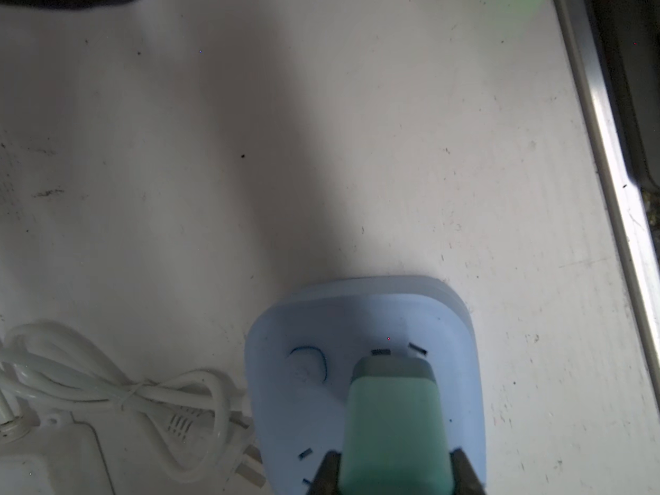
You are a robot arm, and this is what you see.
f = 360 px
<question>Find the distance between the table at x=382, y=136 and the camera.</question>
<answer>0.150 meters</answer>
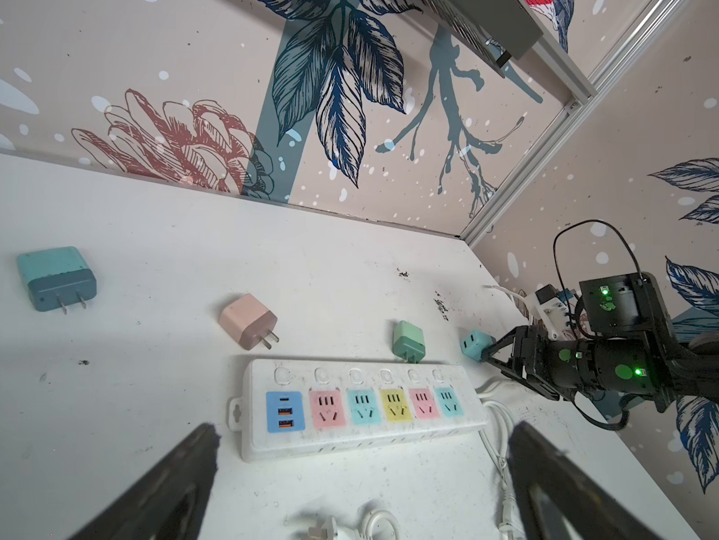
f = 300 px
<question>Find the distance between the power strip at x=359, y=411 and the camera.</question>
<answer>0.312 meters</answer>
